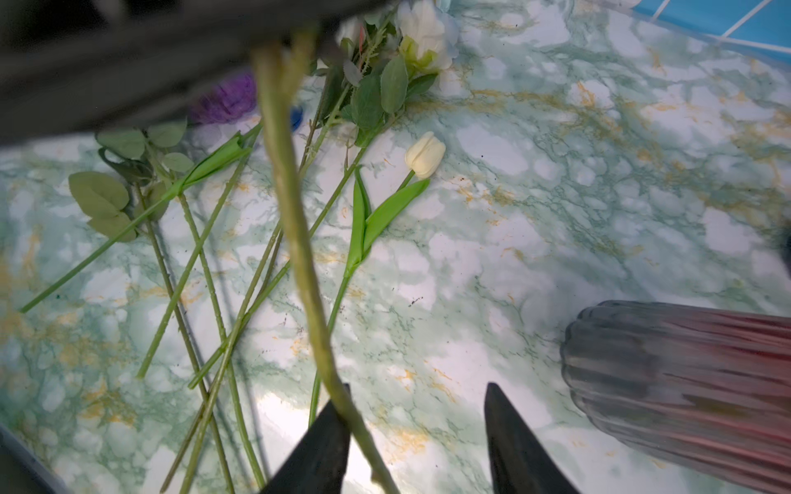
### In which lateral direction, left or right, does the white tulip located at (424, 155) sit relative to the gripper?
I'm going with right.

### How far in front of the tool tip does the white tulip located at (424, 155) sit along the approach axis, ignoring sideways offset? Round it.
Roughly 23 cm.

